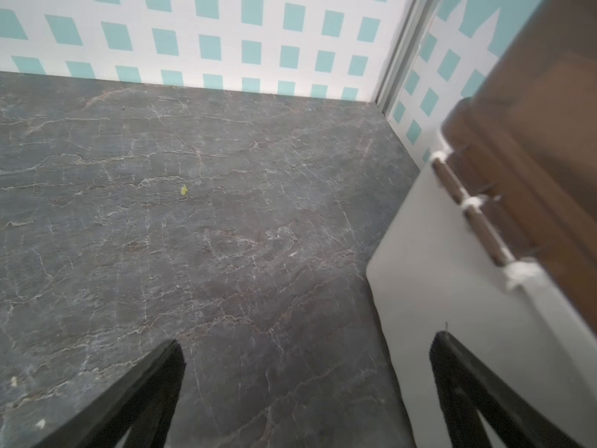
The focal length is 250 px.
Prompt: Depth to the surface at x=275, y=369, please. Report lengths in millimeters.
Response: Around 173 millimeters

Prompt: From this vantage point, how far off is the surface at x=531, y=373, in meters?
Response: Around 0.082 meters

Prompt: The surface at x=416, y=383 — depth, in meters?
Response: Around 0.151 meters

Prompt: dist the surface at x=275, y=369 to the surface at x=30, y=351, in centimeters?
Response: Around 15.1 centimeters

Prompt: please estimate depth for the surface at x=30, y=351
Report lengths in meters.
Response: Around 0.158 meters

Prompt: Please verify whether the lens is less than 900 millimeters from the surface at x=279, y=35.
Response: Yep

